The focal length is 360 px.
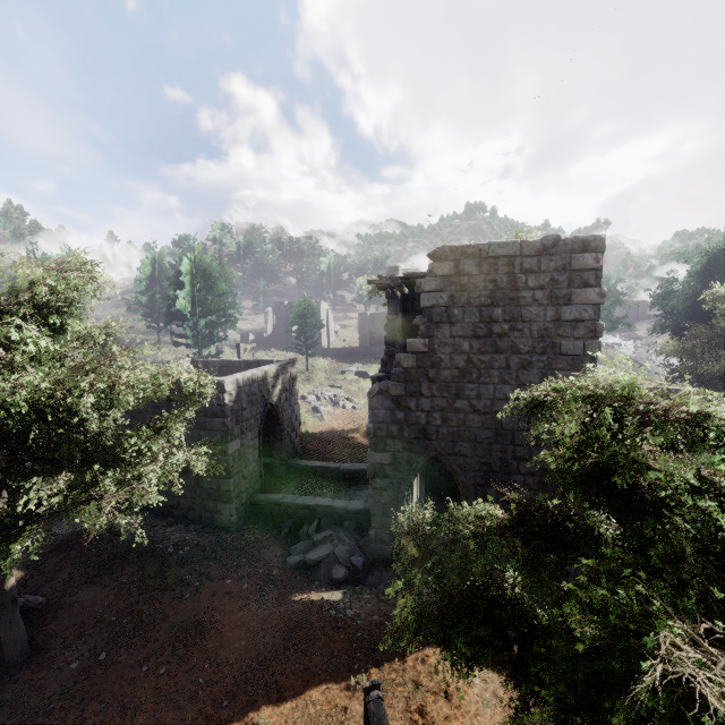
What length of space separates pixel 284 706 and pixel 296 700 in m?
0.22

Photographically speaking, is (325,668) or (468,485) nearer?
(325,668)

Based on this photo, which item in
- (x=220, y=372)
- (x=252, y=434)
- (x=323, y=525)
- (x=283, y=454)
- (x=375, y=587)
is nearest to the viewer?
(x=375, y=587)

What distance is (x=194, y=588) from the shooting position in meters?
9.66

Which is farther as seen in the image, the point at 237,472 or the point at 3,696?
the point at 237,472

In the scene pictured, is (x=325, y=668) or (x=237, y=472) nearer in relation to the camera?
(x=325, y=668)

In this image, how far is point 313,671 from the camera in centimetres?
770

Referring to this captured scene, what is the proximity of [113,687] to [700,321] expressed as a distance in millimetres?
35705

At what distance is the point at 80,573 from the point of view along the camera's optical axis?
9.84 meters

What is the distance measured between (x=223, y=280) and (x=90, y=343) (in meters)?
30.2

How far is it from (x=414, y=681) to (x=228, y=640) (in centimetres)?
420

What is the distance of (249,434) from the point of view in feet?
43.5

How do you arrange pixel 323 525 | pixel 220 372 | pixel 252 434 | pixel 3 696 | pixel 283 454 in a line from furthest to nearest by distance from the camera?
pixel 220 372 → pixel 283 454 → pixel 252 434 → pixel 323 525 → pixel 3 696

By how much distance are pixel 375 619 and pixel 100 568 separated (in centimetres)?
776

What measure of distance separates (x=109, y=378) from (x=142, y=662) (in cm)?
604

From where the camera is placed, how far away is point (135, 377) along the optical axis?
289 inches

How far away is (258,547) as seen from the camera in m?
11.6

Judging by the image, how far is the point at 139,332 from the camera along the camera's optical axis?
5322 cm

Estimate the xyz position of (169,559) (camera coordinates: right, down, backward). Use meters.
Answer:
(-5.63, 5.73, -10.57)

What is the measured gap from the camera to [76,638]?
26.3 ft

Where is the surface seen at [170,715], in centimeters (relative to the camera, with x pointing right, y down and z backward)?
(-360, 661, -679)

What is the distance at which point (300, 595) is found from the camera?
9891mm

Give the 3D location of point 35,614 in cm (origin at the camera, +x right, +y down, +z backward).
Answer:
(-782, 603, -867)
